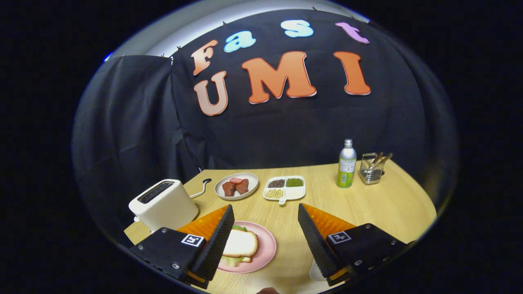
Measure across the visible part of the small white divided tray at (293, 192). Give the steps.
Actual span ≈ 15.8 cm
Edge pixels: (263, 191), (305, 189)
Apparent span = √((305 - 263)² + (191 - 189)²) = 42 px
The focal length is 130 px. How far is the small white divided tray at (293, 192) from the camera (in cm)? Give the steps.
Distance = focal length · actual span / apparent span = 130 · 15.8 / 42 = 48.9 cm
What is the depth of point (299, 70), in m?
0.551
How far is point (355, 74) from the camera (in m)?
0.457
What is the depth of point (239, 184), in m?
0.568
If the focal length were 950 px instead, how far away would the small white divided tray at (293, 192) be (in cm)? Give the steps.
Distance = focal length · actual span / apparent span = 950 · 15.8 / 42 = 357.4 cm
